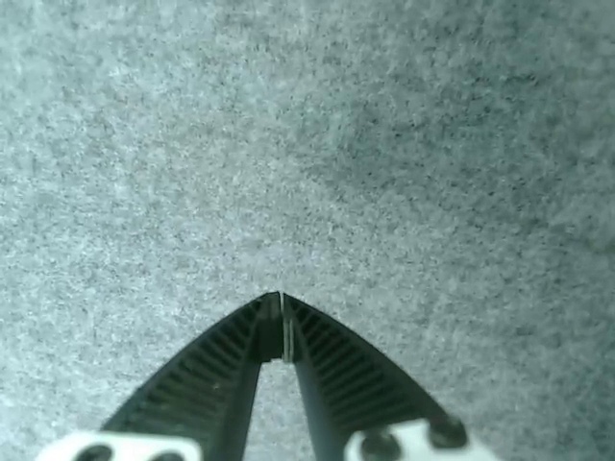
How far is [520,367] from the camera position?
0.195 meters

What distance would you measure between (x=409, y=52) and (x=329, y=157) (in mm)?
47

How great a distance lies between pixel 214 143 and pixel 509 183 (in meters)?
0.115

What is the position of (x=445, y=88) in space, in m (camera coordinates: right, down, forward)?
(0.051, -0.052, 0.159)

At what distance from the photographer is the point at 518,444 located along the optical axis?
20.7 cm

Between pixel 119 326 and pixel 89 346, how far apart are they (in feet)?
0.060

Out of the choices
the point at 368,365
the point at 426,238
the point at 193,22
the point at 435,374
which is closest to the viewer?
the point at 368,365

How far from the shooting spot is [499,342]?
19.1cm

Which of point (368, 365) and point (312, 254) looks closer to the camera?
point (368, 365)

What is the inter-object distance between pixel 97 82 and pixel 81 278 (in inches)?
3.23

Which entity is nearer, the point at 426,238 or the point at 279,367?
the point at 426,238

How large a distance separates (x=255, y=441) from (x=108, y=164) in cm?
14.4

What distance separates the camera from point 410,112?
0.162 metres

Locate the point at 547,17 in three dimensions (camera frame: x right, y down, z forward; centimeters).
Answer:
(8.5, -7.5, 15.2)

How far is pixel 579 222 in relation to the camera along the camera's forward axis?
0.566 feet

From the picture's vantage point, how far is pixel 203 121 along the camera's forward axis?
0.165 metres

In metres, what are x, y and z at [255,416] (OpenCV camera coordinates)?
(-0.024, 0.088, 0.206)

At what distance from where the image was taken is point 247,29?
0.512ft

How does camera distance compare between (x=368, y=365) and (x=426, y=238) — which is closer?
(x=368, y=365)

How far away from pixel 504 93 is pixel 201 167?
11.7 centimetres

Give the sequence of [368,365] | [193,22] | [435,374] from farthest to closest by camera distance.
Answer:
[435,374] > [193,22] > [368,365]

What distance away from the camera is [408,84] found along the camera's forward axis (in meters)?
0.159

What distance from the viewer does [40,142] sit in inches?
6.70
